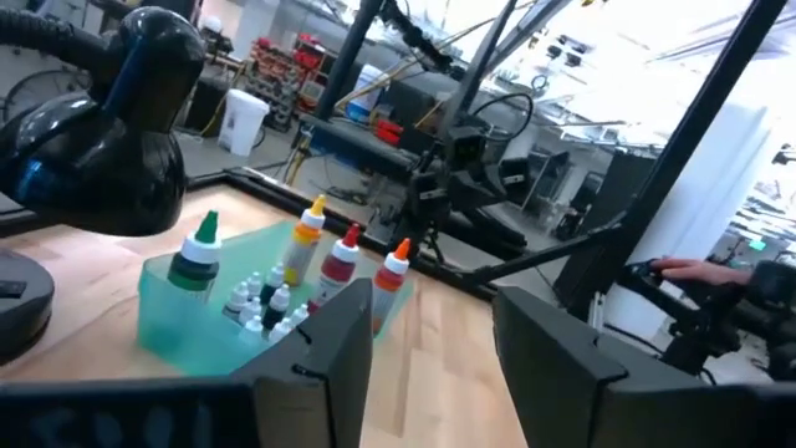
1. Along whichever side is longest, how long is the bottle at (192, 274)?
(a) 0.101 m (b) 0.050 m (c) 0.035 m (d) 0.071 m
d
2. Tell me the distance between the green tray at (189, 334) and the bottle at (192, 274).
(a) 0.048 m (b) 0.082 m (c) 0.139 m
a
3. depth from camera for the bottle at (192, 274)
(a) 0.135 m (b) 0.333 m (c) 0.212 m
b
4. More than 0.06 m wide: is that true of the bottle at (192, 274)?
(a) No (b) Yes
a
